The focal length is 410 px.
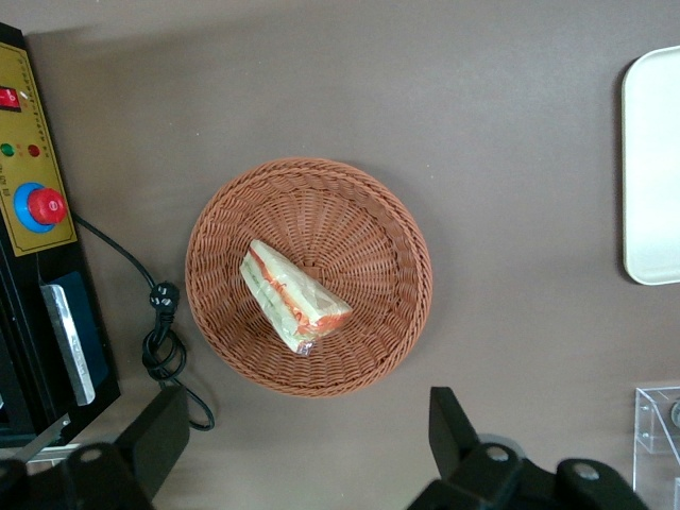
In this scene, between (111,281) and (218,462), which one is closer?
(111,281)

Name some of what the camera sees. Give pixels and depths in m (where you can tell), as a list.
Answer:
- basket (376, 228): 0.508 m
- sandwich (292, 299): 0.441 m
- loose cable (160, 340)

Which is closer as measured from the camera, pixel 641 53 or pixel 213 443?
pixel 641 53

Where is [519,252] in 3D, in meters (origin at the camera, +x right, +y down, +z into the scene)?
(0.221, -0.010, 0.515)

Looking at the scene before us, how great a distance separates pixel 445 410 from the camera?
127 mm

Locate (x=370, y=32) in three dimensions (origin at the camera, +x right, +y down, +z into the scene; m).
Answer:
(0.031, -0.262, 0.471)

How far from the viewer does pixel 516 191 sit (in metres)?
0.498

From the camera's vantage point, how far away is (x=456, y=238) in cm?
51.7

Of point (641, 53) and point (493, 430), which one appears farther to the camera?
point (493, 430)

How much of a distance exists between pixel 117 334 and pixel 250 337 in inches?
7.99

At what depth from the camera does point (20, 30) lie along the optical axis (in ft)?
1.616

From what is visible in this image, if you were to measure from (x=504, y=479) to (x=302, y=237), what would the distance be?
0.436 meters

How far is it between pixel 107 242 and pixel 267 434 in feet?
1.152

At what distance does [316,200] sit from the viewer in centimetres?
50.4

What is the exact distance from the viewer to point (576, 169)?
19.16 inches

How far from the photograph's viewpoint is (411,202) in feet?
1.677

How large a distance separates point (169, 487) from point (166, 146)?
51.8 cm

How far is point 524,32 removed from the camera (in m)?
0.458
